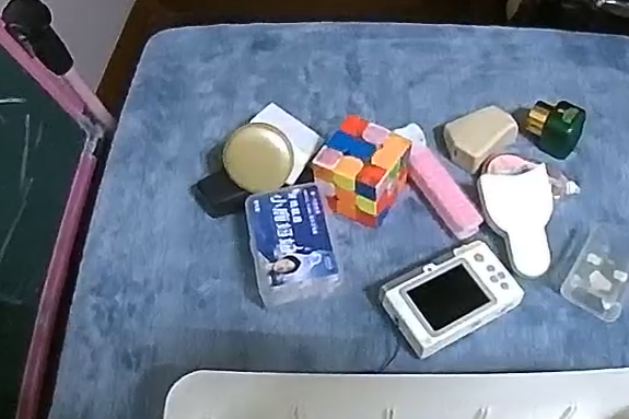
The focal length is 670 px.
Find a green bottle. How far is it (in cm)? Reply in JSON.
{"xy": [556, 126], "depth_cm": 52.7}
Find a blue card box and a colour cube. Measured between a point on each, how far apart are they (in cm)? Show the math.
Blue card box: pixel (293, 246), depth ~ 46.7 cm
Colour cube: pixel (364, 170), depth ~ 47.5 cm
Offset across the image ~ 7.4 cm
Depth offset = 47.5 - 46.7 = 0.8 cm
Total distance = sqrt(offset across the image**2 + depth offset**2) = sqrt(7.4**2 + 0.8**2) = 7.4 cm
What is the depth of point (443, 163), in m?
0.545
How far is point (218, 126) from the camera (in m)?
0.568
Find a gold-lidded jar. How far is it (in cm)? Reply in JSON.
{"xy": [258, 155], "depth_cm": 48.5}
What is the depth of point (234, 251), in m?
0.501
